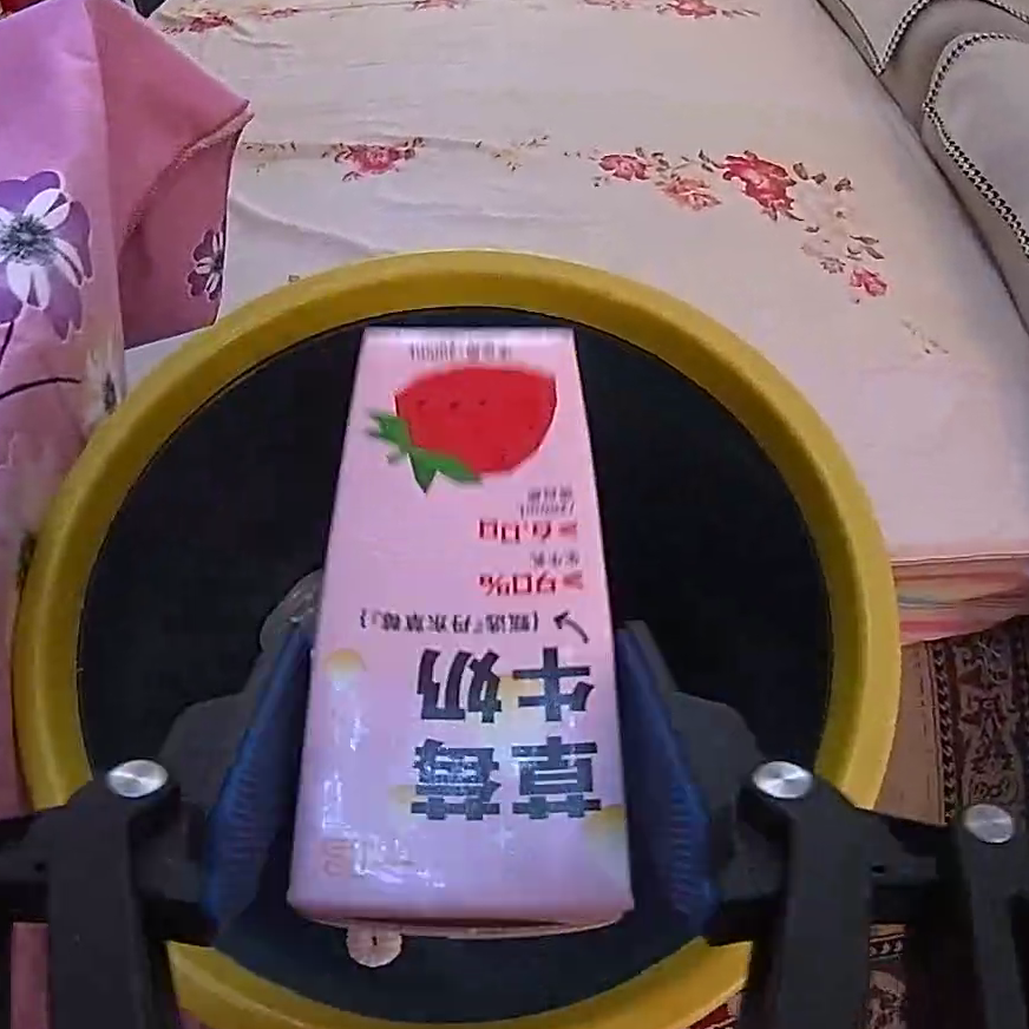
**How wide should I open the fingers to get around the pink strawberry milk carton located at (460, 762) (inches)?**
The pink strawberry milk carton located at (460, 762): about 1.7 in.

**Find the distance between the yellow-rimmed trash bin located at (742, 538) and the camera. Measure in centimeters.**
20.5 cm, roughly.

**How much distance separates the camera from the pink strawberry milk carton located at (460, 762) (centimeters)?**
Estimated at 9.2 cm.

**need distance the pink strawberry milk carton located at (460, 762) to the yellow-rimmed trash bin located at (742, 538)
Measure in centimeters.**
Straight line: 14.3 cm.

